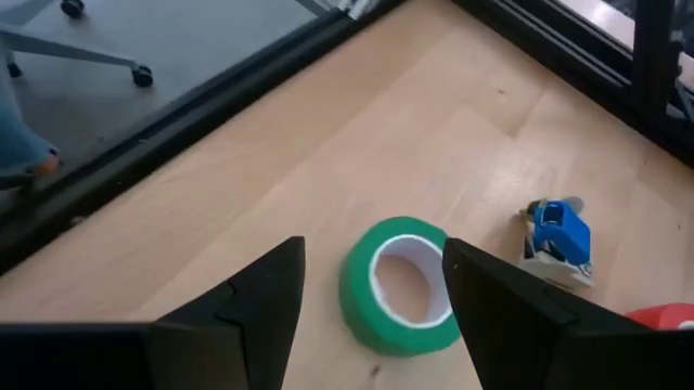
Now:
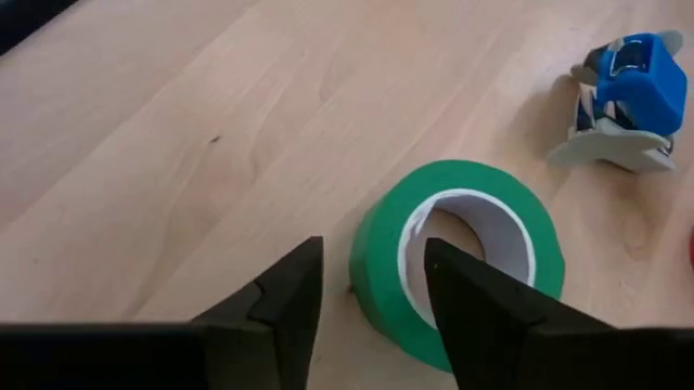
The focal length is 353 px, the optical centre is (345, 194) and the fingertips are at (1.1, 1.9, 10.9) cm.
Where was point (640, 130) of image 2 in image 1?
[564, 261]
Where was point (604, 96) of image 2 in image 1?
[539, 237]
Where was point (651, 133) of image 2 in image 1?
[571, 264]
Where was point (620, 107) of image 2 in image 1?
[552, 244]
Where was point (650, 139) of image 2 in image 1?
[571, 267]
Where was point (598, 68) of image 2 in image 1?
[534, 217]
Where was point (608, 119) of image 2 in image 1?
[544, 252]
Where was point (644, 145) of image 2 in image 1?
[569, 271]
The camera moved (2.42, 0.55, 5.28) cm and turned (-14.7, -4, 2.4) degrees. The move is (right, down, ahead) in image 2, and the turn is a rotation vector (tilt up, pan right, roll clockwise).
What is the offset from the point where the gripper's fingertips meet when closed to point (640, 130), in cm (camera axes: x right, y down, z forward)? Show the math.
Match in image 1: (564, 261)
Lens distortion: small
Corrected for the turn = (564, 261) rotated by (14.7, 4, -2.4) degrees = (598, 161)
Shift in x = 598 - 640 = -42 px
Pixels from centre = 598 - 345 = 253 px
Depth = (focal length * move right - pixels from centre * move ahead) / shift = (353 * 2.42 - 253 * 5.28) / (-42) = (854.26 - 1335.84) / (-42) = -481.58 / (-42) = 11.5 cm
Right of the camera = (x - centre x) * depth / focal length = (640 - 345) * 11.5 / 353 = 9.6 cm
Down from the camera = (y - centre y) * depth / focal length = (130 - 194) * 11.5 / 353 = -2.1 cm
Offset = (right, down, depth) - fingertips = (9.6, -2.1, 11.5) - (1.1, 1.9, 10.9) = (8.5, -4.0, 0.6) cm
Would closing now pinch that exact spot? no
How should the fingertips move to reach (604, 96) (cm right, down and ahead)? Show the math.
Match in image 1: (539, 237)
Lens distortion: small
Corrected for the turn = (539, 237) rotated by (14.7, 4, -2.4) degrees = (573, 137)
Shift in y = 137 - 96 = 41 px
Pixels from centre = 137 - 194 = -57 px
Depth = (focal length * move down - pixels from centre * move ahead) / shift = (353 * 0.55 - (-57) * 5.28) / 41 = (194.15 - (-300.96)) / 41 = 495.11 / 41 = 12.1 cm
Right of the camera = (x - centre x) * depth / focal length = (604 - 345) * 12.1 / 353 = 8.9 cm
Down from the camera = (y - centre y) * depth / focal length = (96 - 194) * 12.1 / 353 = -3.4 cm
Offset = (right, down, depth) - fingertips = (8.9, -3.4, 12.1) - (1.1, 1.9, 10.9) = (7.8, -5.3, 1.2) cm
Would closing now pinch that exact spot? no
